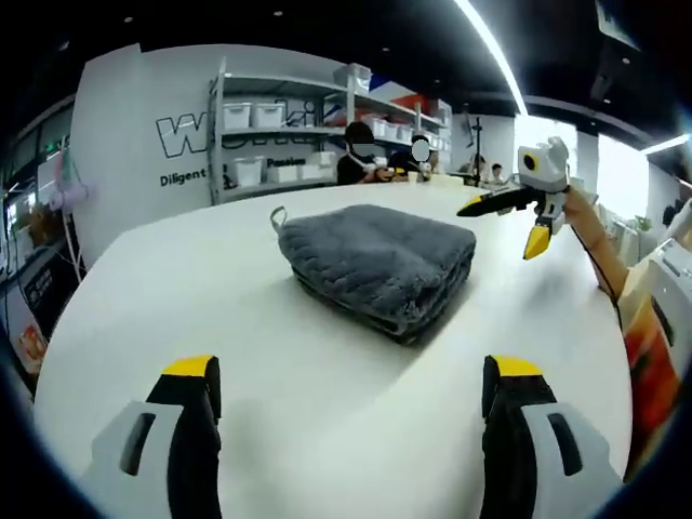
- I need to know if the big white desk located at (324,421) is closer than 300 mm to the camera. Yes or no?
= Yes
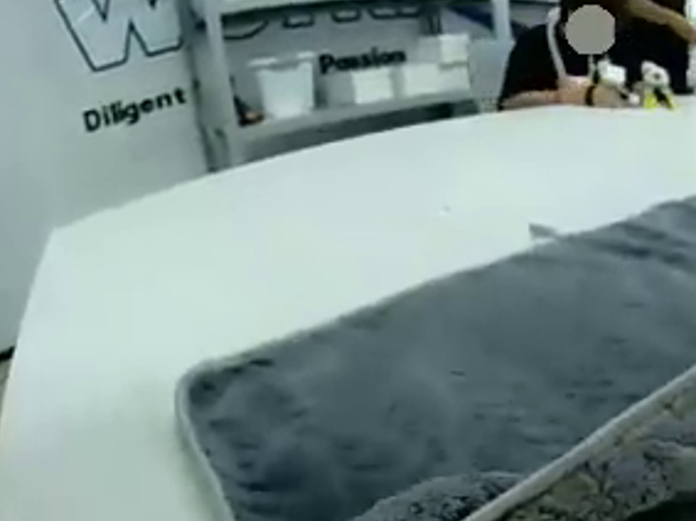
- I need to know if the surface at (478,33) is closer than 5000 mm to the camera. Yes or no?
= Yes
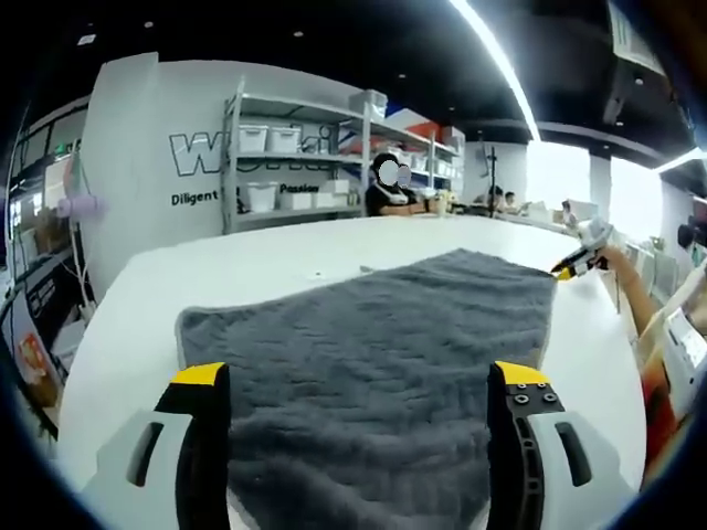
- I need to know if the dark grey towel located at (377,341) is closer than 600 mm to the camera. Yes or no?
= Yes
